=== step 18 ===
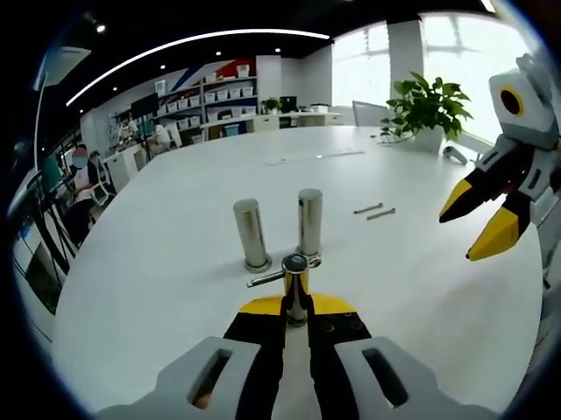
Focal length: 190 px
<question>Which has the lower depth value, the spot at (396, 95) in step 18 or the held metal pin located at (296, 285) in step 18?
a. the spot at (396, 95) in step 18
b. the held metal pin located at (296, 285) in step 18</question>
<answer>b.</answer>
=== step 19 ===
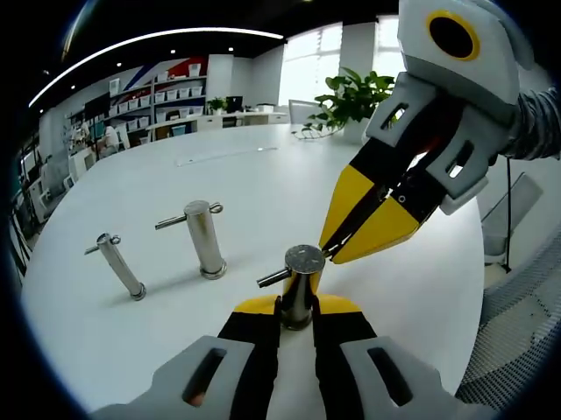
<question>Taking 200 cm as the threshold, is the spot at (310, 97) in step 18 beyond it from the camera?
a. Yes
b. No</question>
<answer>a.</answer>
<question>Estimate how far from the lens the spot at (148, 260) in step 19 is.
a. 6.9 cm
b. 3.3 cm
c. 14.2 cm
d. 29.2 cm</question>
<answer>c.</answer>
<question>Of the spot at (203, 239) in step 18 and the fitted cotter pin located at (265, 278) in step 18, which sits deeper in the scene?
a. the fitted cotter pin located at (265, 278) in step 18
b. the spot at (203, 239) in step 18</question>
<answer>b.</answer>
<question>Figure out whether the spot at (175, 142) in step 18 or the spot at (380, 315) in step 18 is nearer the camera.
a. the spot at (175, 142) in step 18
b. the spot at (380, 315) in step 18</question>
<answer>b.</answer>
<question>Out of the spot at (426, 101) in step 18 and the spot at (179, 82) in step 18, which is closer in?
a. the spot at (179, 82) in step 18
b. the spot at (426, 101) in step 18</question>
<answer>b.</answer>
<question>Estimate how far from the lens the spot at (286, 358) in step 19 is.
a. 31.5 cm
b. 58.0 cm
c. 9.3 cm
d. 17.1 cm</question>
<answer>c.</answer>
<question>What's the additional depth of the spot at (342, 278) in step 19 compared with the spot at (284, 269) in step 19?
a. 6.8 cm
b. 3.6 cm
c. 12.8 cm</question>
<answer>a.</answer>
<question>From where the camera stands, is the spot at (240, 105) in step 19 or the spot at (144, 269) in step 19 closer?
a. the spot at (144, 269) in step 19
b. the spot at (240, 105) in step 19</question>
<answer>a.</answer>
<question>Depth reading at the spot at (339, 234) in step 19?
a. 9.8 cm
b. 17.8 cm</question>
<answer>a.</answer>
